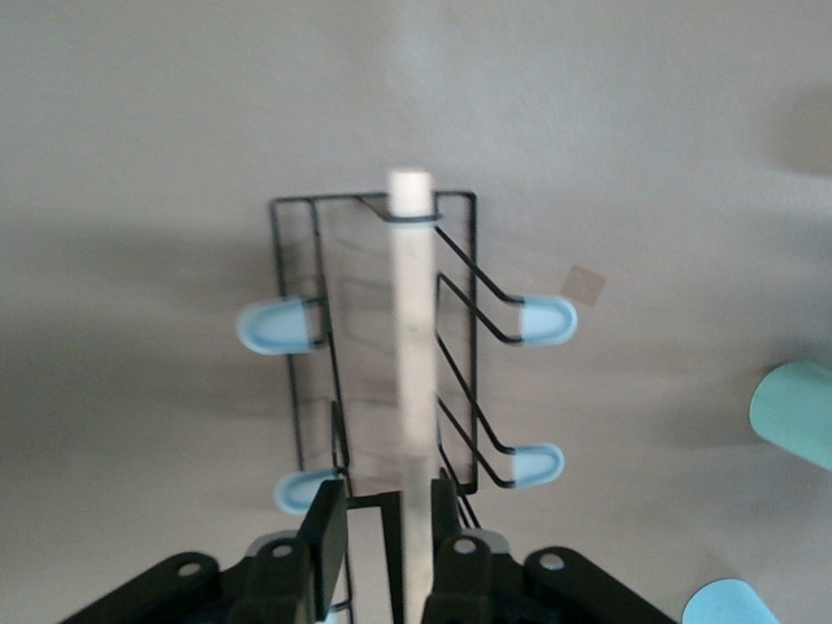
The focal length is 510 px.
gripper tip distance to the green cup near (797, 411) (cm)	37.7
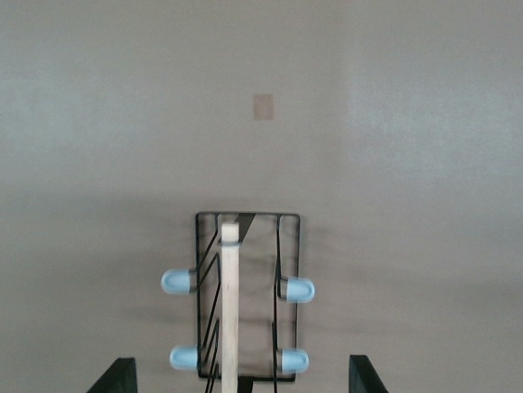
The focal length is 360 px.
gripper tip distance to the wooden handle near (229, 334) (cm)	13.1
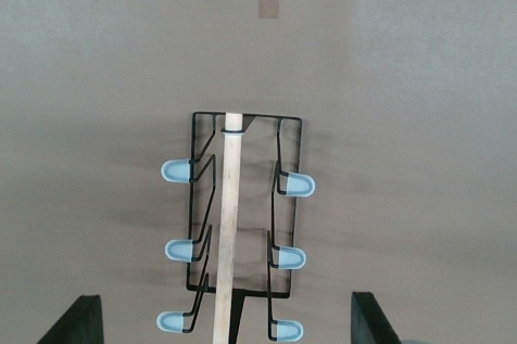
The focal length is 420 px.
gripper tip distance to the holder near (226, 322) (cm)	21.4
